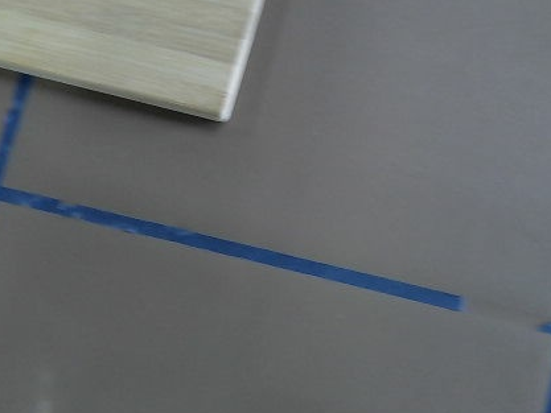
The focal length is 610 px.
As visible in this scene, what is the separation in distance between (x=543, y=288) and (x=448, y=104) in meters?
0.137

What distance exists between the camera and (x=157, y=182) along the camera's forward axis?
41.3 centimetres

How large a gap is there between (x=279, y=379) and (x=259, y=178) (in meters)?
0.132

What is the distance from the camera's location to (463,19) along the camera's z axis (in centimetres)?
42.2

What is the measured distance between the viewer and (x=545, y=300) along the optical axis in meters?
0.399

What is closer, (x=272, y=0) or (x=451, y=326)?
(x=451, y=326)

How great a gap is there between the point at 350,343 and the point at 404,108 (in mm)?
162

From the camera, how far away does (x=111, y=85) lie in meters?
0.405

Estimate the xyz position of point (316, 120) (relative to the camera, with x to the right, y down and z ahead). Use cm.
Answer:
(2.8, -5.9, 41.6)

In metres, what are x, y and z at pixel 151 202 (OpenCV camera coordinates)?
(-0.083, -0.003, 0.412)

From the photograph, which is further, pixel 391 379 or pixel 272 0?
pixel 272 0

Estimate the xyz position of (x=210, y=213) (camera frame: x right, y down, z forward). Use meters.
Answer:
(-0.043, 0.004, 0.410)

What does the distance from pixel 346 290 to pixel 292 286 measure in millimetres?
36

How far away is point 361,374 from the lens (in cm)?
39.7

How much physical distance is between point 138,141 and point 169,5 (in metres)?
0.094

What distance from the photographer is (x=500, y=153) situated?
1.347 ft

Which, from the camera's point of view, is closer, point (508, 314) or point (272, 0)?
point (508, 314)

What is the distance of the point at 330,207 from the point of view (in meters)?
0.409

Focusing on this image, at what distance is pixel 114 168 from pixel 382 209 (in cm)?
18.3

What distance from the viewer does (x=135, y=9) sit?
0.410m

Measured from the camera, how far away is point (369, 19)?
42.3cm
